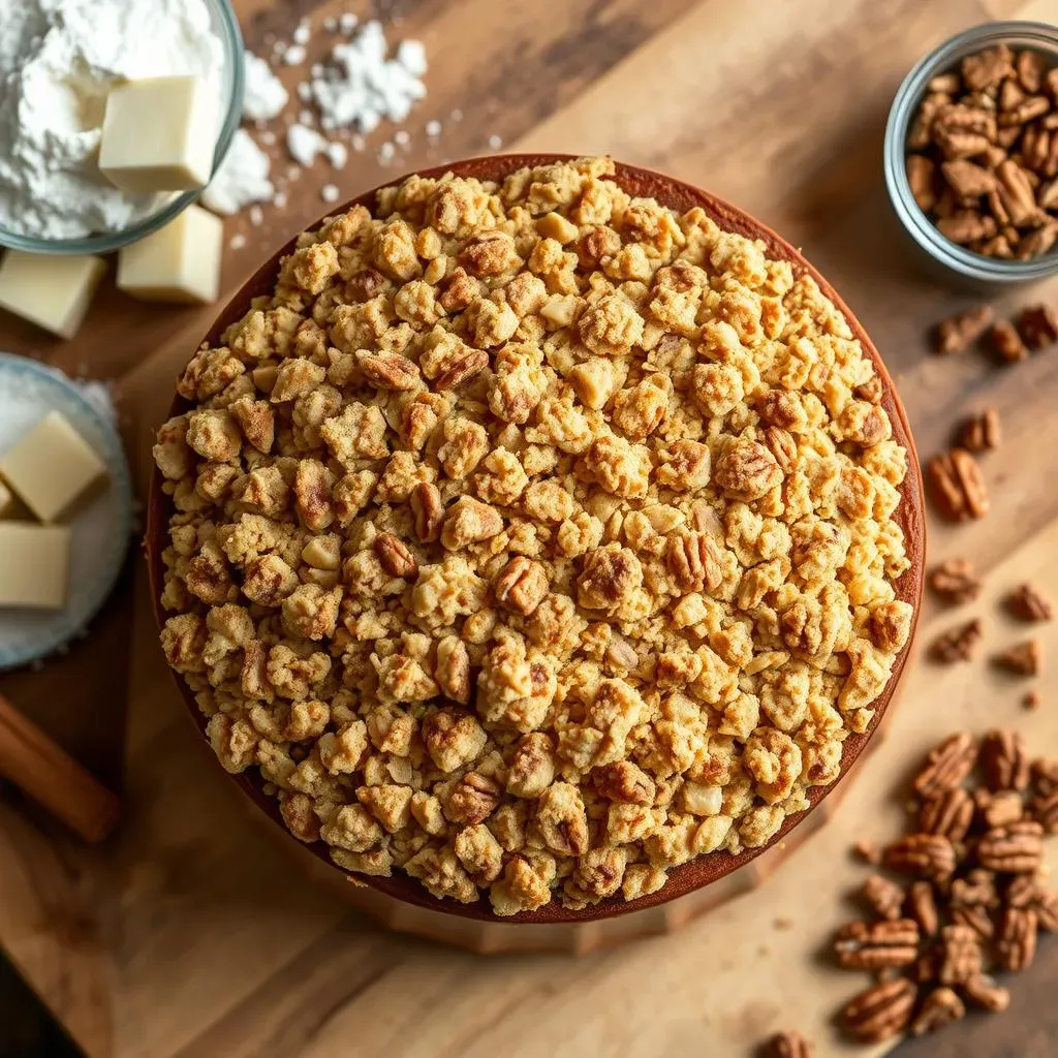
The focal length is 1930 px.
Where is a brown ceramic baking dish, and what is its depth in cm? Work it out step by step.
Location: (908, 525)
Edges: (517, 922), (649, 170)
Size in pixels = sqrt((649 - 517)**2 + (922 - 170)**2) = 763 px
Physical size ~ 23.4 cm
Depth = focal length * physical size / size in pixels = 1930 * 23.4 / 763 = 59.2 cm
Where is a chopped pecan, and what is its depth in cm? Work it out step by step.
Location: (877, 943)
Edges: (834, 951), (918, 939)
Size in pixels = sqrt((918 - 834)**2 + (951 - 939)**2) = 85 px
Physical size ~ 2.9 cm
Depth = focal length * physical size / size in pixels = 1930 * 2.9 / 85 = 65.8 cm
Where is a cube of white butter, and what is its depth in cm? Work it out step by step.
Location: (159, 134)
Edges: (109, 180), (209, 89)
Size in pixels = sqrt((209 - 109)**2 + (180 - 89)**2) = 135 px
Physical size ~ 4.5 cm
Depth = focal length * physical size / size in pixels = 1930 * 4.5 / 135 = 64.3 cm
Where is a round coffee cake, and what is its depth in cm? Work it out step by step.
Location: (535, 539)
Edges: (165, 487), (895, 582)
Size in pixels = sqrt((895 - 165)**2 + (582 - 487)**2) = 736 px
Physical size ~ 21.5 cm
Depth = focal length * physical size / size in pixels = 1930 * 21.5 / 736 = 56.4 cm
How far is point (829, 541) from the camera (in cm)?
56.4
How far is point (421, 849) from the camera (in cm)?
56.9
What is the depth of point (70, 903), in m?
0.685
